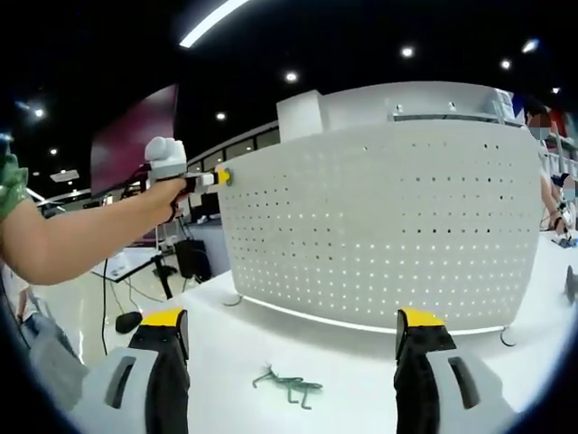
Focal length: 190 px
What is the true 3D distance from the white table at (227, 353) to the white perforated mounting plate at (379, 217)? No need to be exact.

37 cm.

Estimate the distance that separates the point at (285, 126) and the point at (330, 164). No need to be exact.

278 cm.

What depth does the camera see the white perforated mounting plate at (379, 217) at? No need to be exact.

27 cm.

Farther one, the point at (206, 243) or the white table at (227, 353)?

The point at (206, 243).

